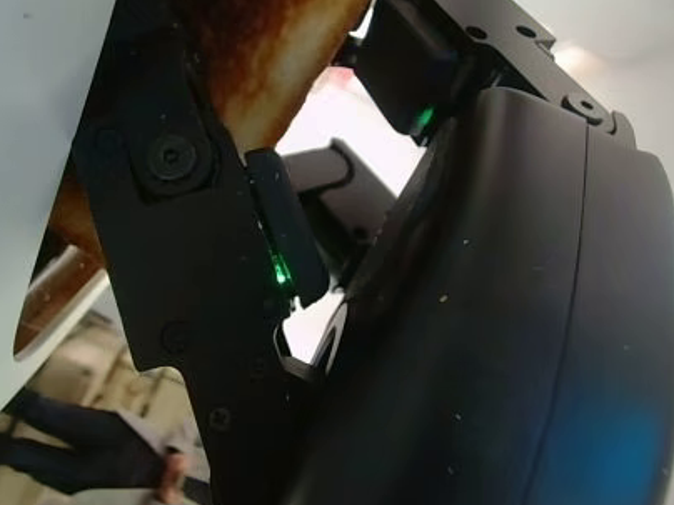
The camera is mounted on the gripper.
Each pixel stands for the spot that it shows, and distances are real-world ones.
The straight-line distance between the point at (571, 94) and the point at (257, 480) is 3 inches.
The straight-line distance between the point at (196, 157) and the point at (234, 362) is 1 inch.
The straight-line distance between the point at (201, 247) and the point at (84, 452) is 79 inches.
